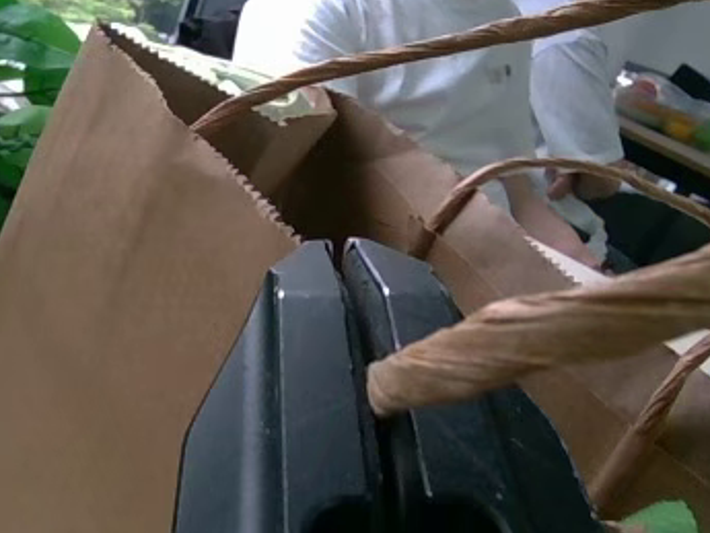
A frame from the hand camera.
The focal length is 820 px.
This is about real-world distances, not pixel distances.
1. Straight-line distance, point column 402, row 433 to point column 377, row 324?
Around 1.4 cm.
2. From where the camera stands, is point column 38, row 359 or point column 569, row 350 closer?
Point column 569, row 350.
3. How far away does point column 132, row 159 sit from the point where this was shot?
Around 17.1 cm.
4. How far is point column 402, row 433 from where the picture was taken?
Around 6.4 cm.
